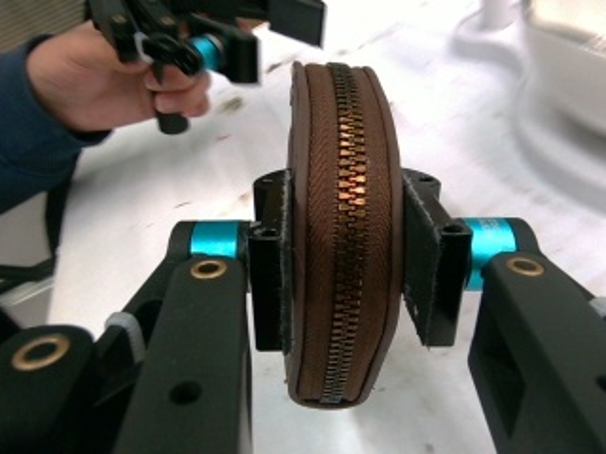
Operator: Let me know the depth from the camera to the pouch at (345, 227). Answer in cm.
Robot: Looks like 9.4 cm.
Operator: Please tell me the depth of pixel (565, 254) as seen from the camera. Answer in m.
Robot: Its depth is about 0.163 m.
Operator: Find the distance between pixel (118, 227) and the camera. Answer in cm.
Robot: 29.9 cm, roughly.
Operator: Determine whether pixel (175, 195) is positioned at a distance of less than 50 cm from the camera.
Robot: Yes.
